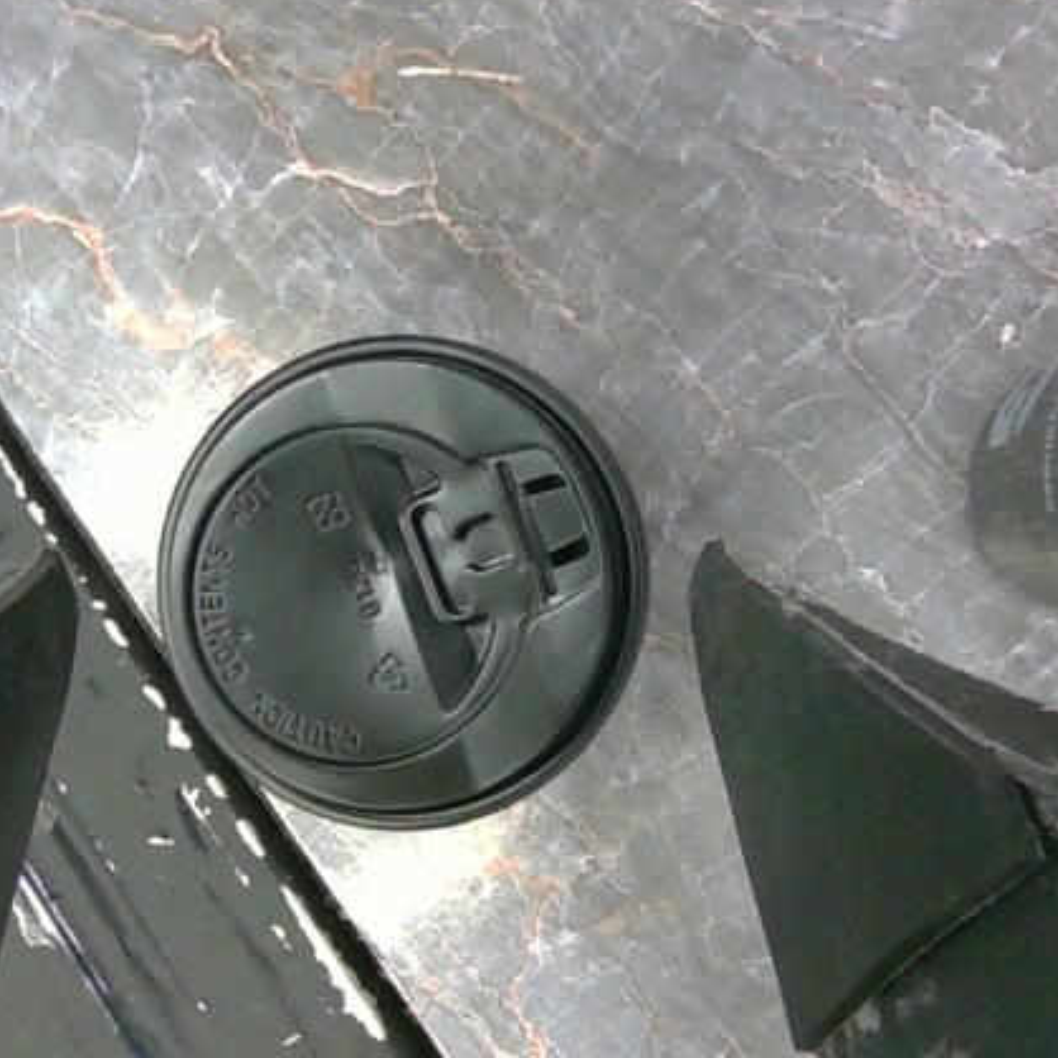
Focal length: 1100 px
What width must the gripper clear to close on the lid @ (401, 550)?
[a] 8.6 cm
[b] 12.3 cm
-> a
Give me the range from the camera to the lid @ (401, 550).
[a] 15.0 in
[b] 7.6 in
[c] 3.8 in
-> b
